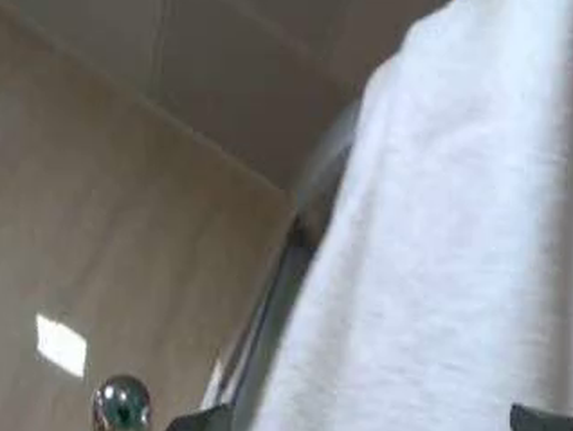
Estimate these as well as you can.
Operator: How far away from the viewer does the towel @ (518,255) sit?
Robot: Approx. 10.8in
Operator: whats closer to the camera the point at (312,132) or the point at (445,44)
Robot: The point at (445,44)
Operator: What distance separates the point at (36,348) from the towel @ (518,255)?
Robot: Approx. 34.7in
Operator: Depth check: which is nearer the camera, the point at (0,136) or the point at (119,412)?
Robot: The point at (119,412)
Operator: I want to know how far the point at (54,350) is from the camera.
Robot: Approx. 38.8in
